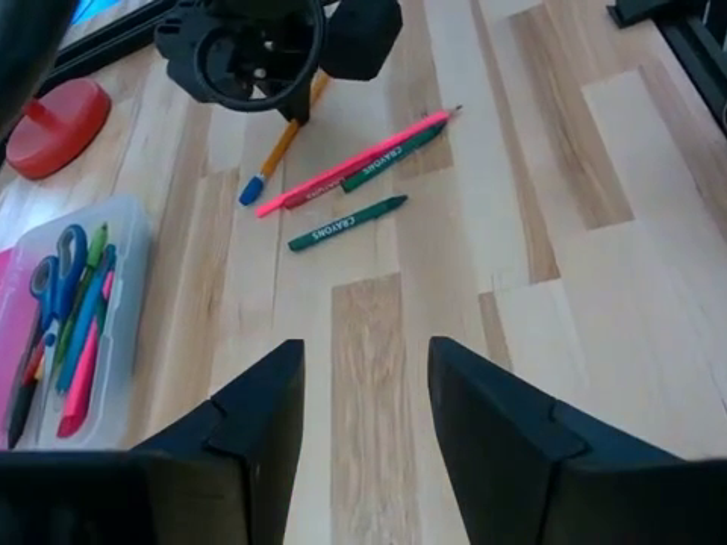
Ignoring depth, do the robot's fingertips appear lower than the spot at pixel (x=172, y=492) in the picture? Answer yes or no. No.
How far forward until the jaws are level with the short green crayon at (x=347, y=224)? Approximately 23.6 centimetres.
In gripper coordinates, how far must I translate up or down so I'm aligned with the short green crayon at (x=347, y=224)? 2.6 centimetres down.
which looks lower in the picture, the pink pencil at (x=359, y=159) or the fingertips The fingertips.
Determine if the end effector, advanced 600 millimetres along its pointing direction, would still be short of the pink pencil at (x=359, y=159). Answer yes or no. no
